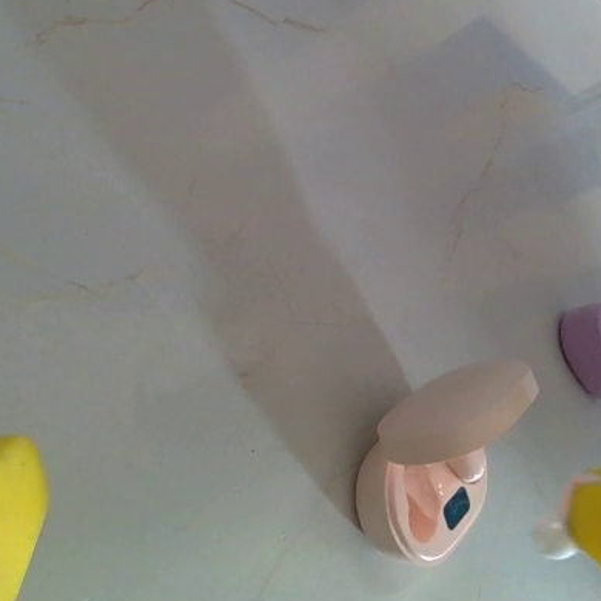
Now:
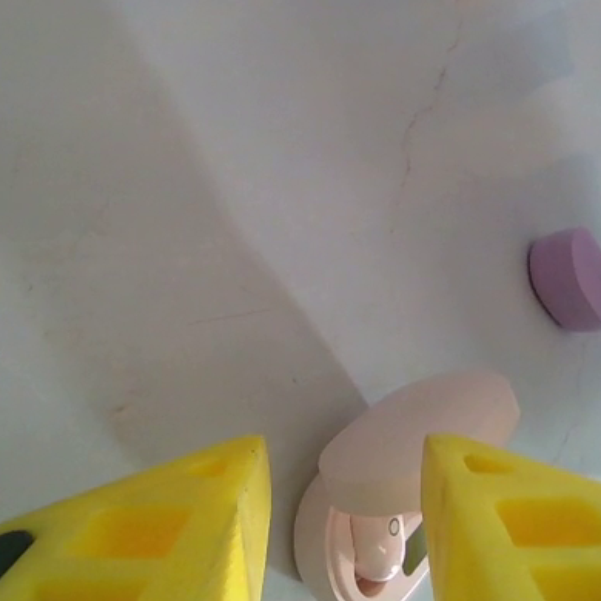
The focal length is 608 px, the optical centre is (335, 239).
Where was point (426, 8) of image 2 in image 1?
[476, 111]
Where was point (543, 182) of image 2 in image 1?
[573, 265]
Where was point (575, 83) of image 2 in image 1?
out of view
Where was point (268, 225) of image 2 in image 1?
[352, 261]
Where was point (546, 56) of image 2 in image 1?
[577, 160]
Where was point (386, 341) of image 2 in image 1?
[438, 370]
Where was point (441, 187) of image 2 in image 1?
[485, 254]
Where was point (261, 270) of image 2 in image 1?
[346, 294]
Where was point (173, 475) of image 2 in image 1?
on the gripper
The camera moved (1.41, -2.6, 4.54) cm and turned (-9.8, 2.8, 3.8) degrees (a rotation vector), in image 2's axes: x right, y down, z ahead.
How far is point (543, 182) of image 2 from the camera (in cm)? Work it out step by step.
In image 1: (573, 265)
Lens distortion: small
Without the rotation = (573, 265) rotated by (9.8, -2.8, -3.8) degrees = (539, 146)
Shift in y = 146 - 182 = -36 px
Pixels from centre = 146 - 239 = -93 px
Depth = (focal length × move down - pixels from centre × move ahead) / shift = (608 × (-2.6) - (-93) × 4.54) / (-36) = (-1580.8 - (-422.22)) / (-36) = -1158.58 / (-36) = 32.2 cm
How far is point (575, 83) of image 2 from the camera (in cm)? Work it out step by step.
In image 1: out of view, so can't triangulate
Depth ≈ 41.4 cm
